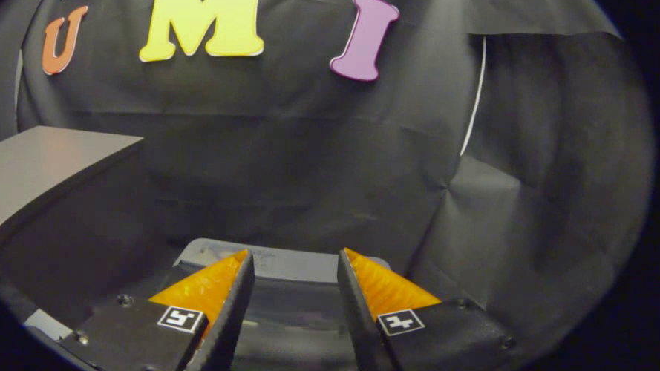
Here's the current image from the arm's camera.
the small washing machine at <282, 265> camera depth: 14.1 in
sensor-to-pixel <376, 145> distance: 26.9 in
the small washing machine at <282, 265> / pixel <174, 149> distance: 20.1 in
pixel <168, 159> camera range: 23.5 in
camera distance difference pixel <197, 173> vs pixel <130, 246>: 14.7 in
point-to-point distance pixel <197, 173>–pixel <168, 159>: 4.2 in
